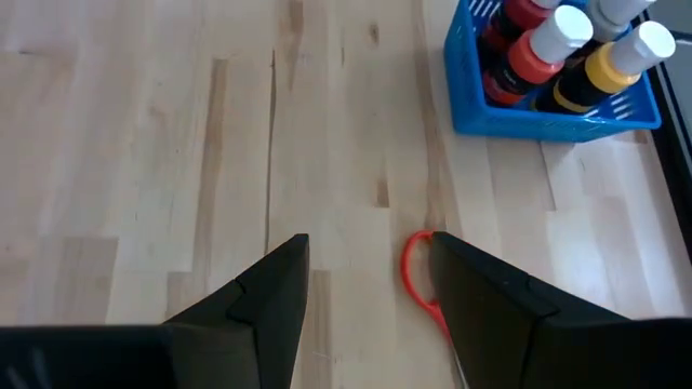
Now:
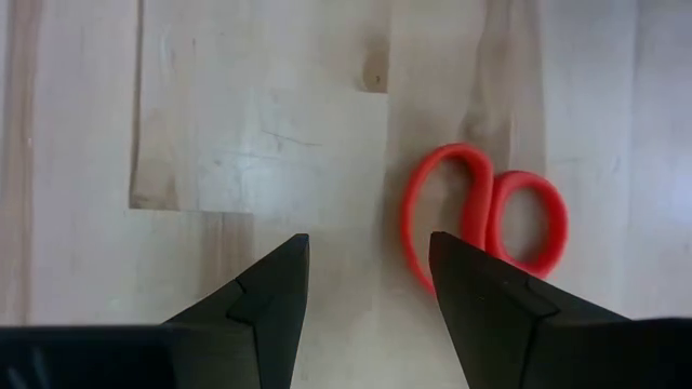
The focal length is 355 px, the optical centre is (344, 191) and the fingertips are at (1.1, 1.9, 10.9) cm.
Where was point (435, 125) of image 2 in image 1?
[412, 222]
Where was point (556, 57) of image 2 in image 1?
[461, 190]
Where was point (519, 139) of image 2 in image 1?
[450, 229]
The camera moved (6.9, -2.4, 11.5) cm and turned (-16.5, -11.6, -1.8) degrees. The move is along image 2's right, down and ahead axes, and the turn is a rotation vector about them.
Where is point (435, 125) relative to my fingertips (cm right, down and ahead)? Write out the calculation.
In image 1: (412, 222)
Lens distortion: small
Corrected for the turn = (412, 222) rotated by (16.5, 11.6, 1.8) degrees = (493, 121)
Disparity in x = 493 - 435 = 58 px
Pixels from centre = 493 - 344 = 149 px
Depth = (focal length · move right - pixels from centre · move ahead) / disparity = (355 · 6.9 - 149 · 11.5) / 58 = (2449.5 - 1713.5) / 58 = 736 / 58 = 12.7 cm
Right of the camera = (x - centre x) · depth / focal length = (435 - 344) · 12.7 / 355 = 3.3 cm
Down from the camera = (y - centre y) · depth / focal length = (125 - 191) · 12.7 / 355 = -2.4 cm
Offset = (right, down, depth) - fingertips = (3.3, -2.4, 12.7) - (1.1, 1.9, 10.9) = (2.2, -4.3, 1.8) cm
Is that point where the fingertips would close? no
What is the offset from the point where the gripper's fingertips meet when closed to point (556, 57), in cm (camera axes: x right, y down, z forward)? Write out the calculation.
In image 1: (461, 190)
Lens distortion: small
Corrected for the turn = (461, 190) rotated by (16.5, 11.6, 1.8) degrees = (557, 85)
Disparity in y = 85 - 57 = 28 px
Pixels from centre = 85 - 191 = -106 px
Depth = (focal length · move down - pixels from centre · move ahead) / disparity = (355 · (-2.4) - (-106) · 11.5) / 28 = (-852 - (-1219)) / 28 = 367 / 28 = 13.1 cm
Right of the camera = (x - centre x) · depth / focal length = (556 - 344) · 13.1 / 355 = 7.8 cm
Down from the camera = (y - centre y) · depth / focal length = (57 - 191) · 13.1 / 355 = -4.9 cm
Offset = (right, down, depth) - fingertips = (7.8, -4.9, 13.1) - (1.1, 1.9, 10.9) = (6.7, -6.8, 2.2) cm
Is that point where the fingertips would close? no
